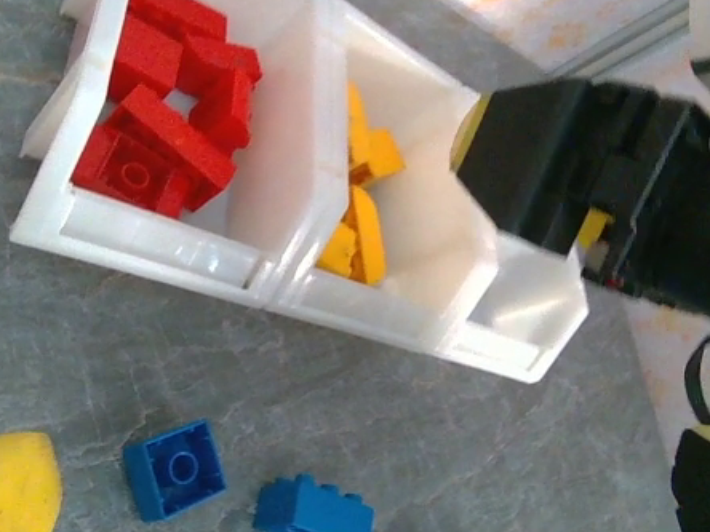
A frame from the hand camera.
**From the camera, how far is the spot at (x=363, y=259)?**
36.9 cm

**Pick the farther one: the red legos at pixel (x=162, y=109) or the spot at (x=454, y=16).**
the spot at (x=454, y=16)

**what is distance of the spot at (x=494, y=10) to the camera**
71.1 cm

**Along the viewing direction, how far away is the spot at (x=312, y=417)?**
35.0 cm

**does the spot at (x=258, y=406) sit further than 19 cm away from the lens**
yep

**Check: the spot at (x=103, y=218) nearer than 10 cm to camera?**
nope

